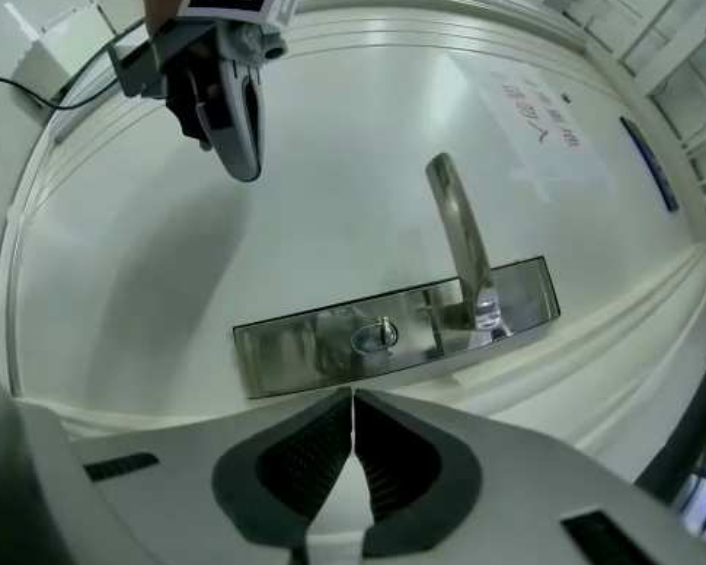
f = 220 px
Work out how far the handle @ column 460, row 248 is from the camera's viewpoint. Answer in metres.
About 0.145 metres.
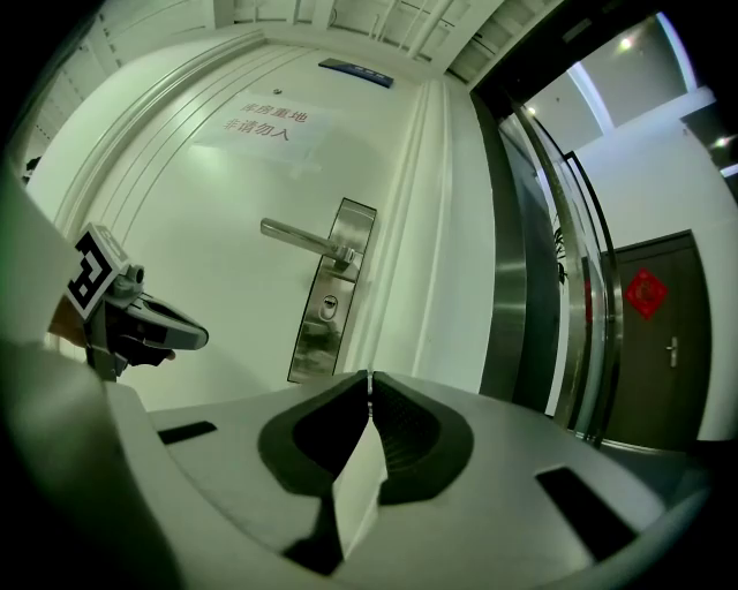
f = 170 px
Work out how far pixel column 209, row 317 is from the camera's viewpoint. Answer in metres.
About 0.218 metres.
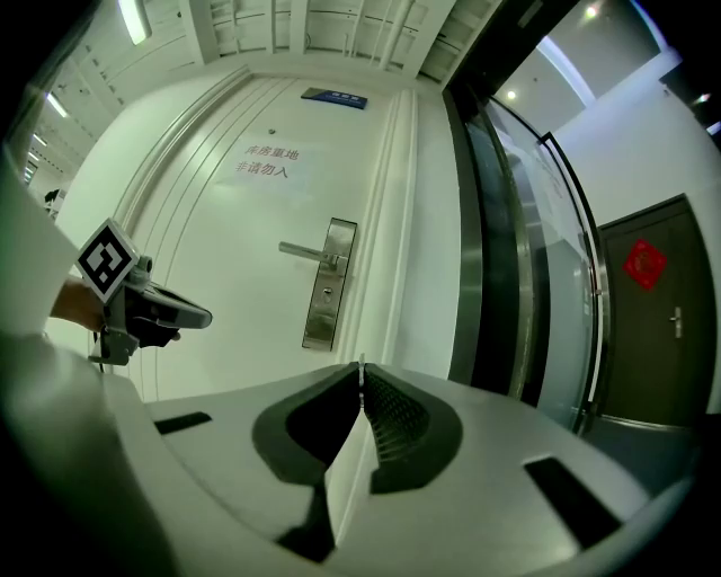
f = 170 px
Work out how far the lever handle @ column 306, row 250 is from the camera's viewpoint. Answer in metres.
About 0.349 metres.
